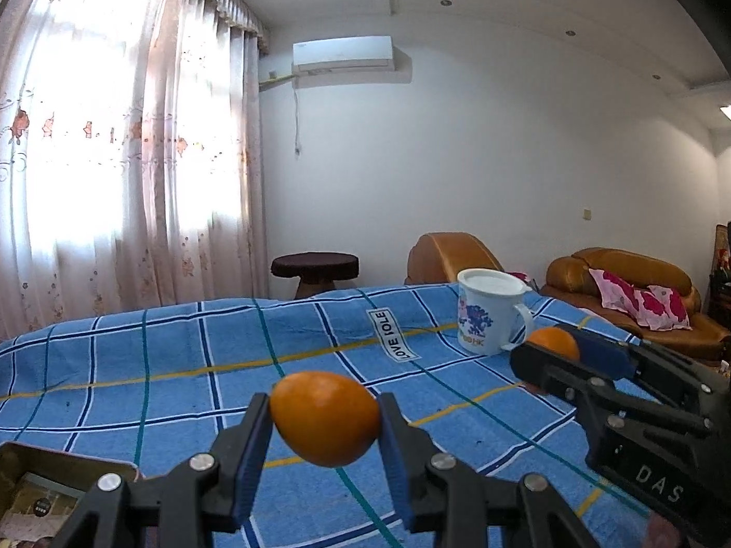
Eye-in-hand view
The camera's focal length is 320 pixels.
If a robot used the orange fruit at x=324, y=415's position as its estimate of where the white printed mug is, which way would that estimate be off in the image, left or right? Left.
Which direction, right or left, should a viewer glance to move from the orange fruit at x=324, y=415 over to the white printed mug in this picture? Right.
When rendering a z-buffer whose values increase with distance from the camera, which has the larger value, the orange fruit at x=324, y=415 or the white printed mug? The white printed mug.
